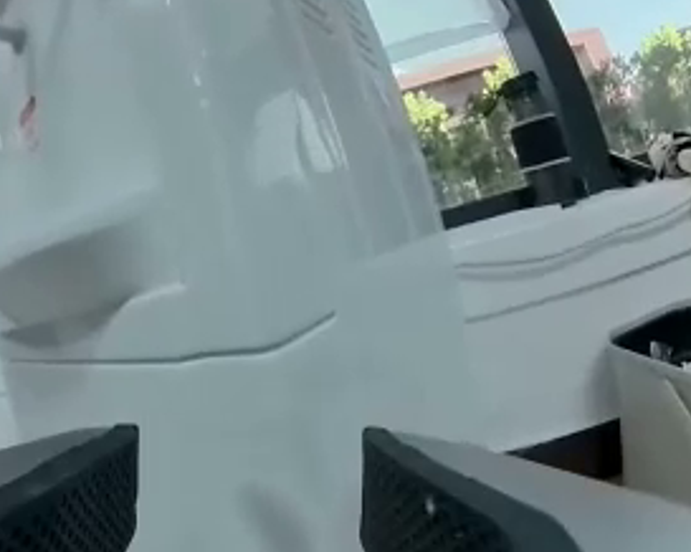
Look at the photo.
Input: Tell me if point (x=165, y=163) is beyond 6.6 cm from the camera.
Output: yes
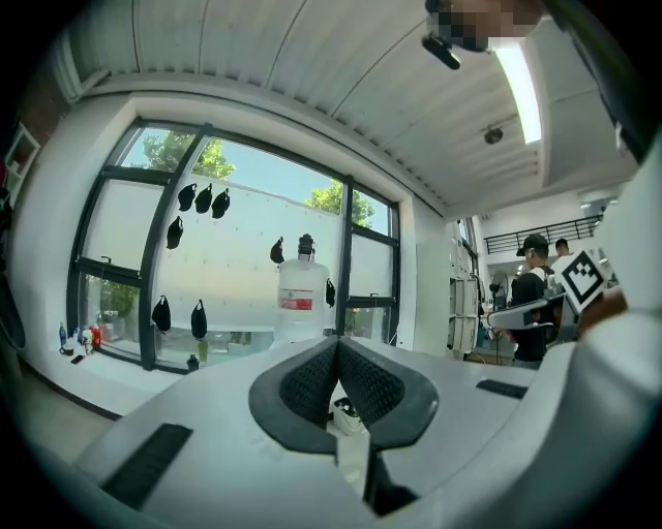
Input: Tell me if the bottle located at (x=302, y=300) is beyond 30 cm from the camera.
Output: yes
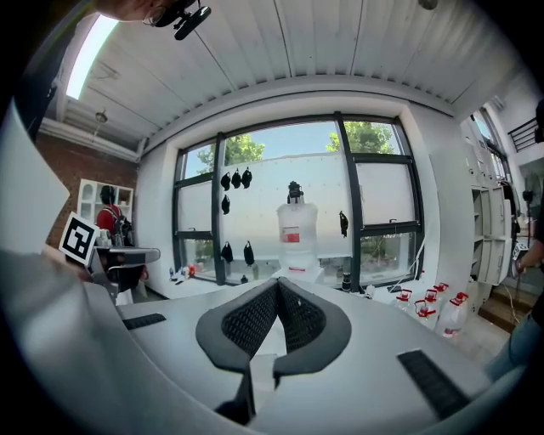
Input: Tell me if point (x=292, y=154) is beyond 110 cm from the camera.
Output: yes
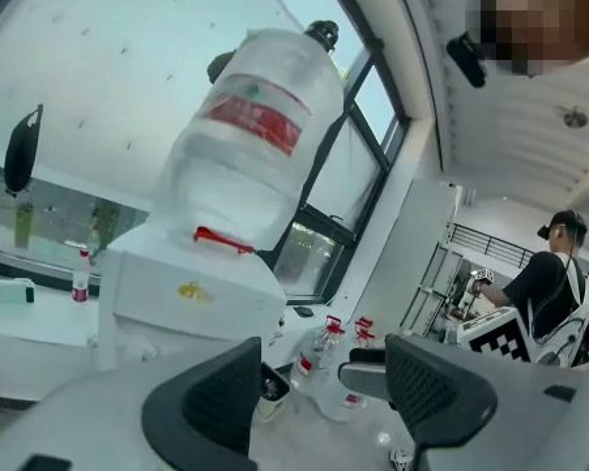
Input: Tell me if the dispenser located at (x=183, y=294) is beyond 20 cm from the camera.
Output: yes
